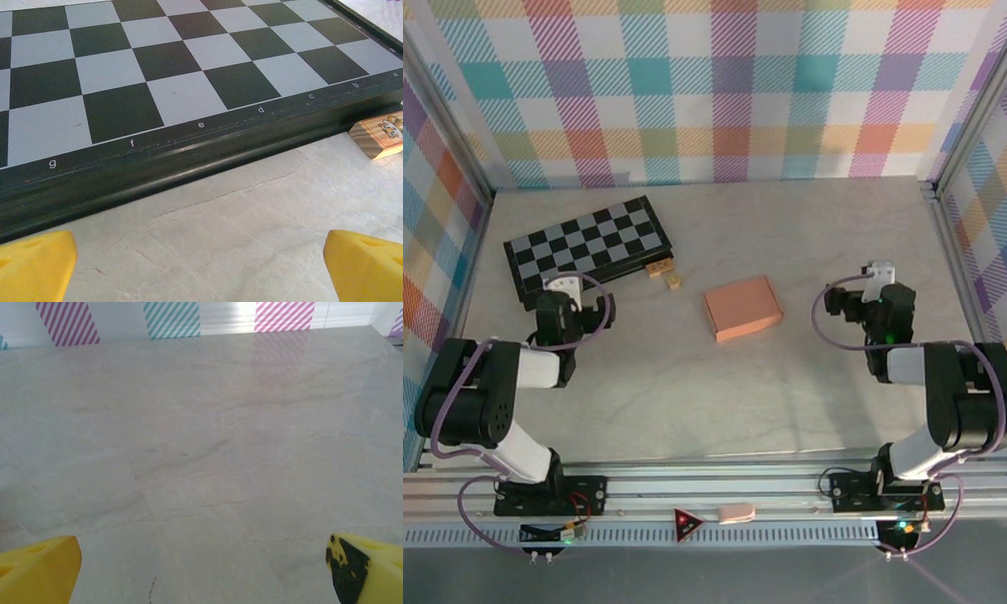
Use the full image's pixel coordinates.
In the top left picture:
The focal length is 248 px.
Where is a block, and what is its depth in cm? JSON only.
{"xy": [381, 132], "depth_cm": 18.3}
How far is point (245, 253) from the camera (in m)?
0.141
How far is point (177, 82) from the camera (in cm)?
16.2
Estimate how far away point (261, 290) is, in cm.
13.0
